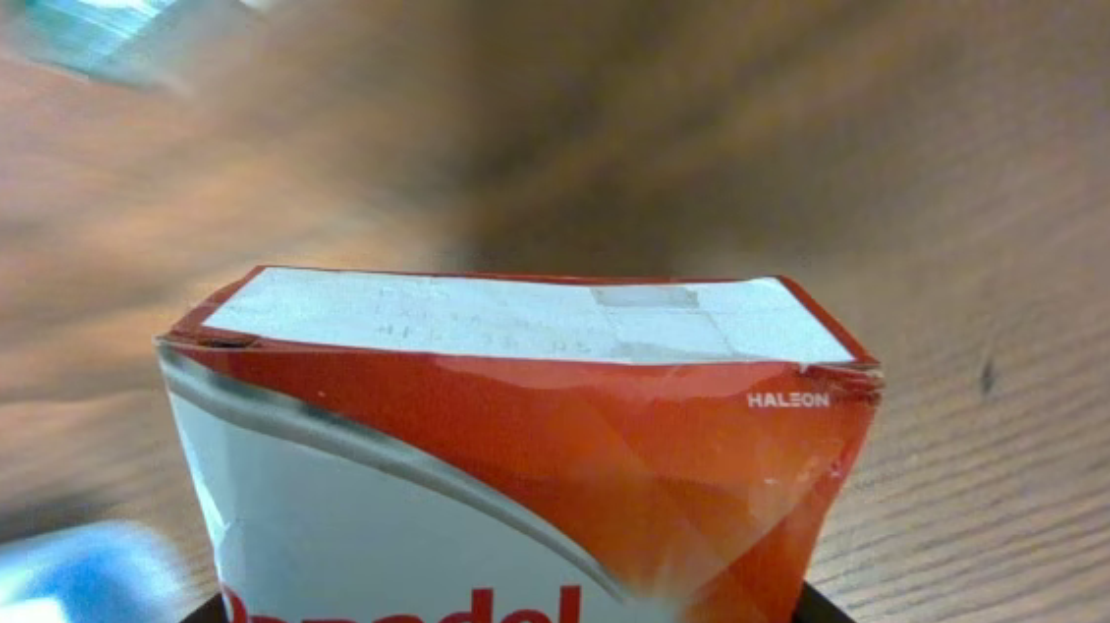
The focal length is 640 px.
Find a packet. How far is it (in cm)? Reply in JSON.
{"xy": [521, 462], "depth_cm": 5.8}
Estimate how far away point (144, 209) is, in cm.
16.1
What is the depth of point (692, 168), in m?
0.145
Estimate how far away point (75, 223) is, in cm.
16.4
